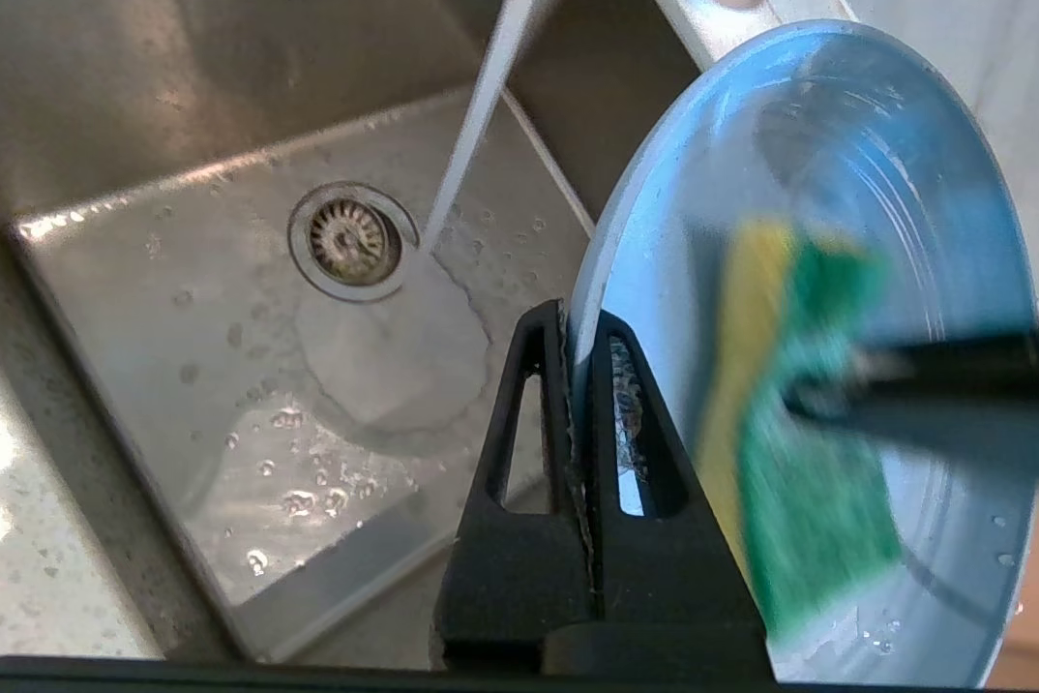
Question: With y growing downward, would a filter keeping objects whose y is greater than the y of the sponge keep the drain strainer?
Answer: no

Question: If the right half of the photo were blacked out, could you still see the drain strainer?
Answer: yes

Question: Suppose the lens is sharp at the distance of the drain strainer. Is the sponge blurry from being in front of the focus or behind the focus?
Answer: in front of the focus

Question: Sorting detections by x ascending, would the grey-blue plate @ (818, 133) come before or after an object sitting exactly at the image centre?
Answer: after

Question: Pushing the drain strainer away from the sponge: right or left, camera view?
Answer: left

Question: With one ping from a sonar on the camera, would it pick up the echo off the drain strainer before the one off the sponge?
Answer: no

